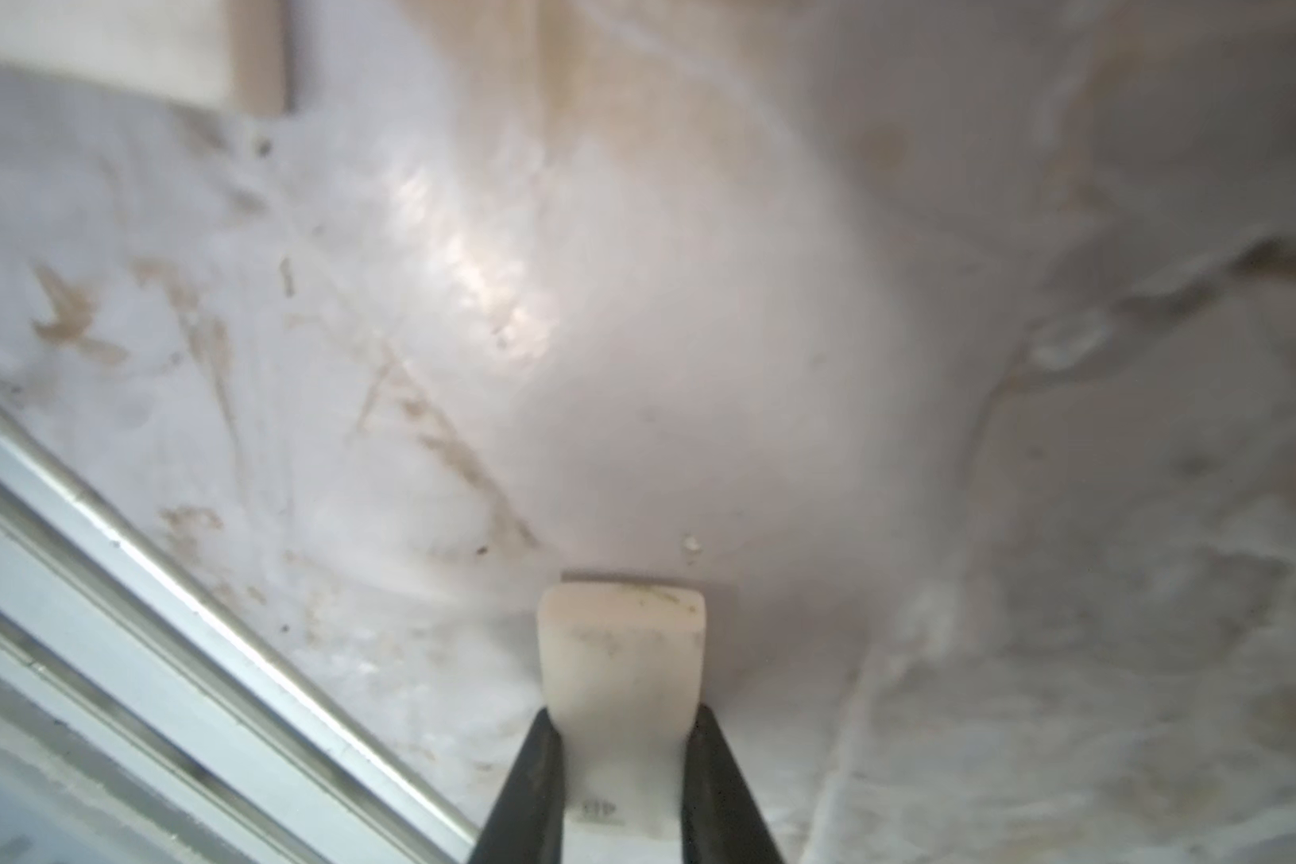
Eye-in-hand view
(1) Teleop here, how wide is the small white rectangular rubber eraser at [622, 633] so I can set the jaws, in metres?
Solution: about 0.024 metres
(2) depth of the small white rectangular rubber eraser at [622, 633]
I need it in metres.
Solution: about 0.081 metres
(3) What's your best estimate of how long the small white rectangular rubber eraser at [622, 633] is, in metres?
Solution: about 0.042 metres
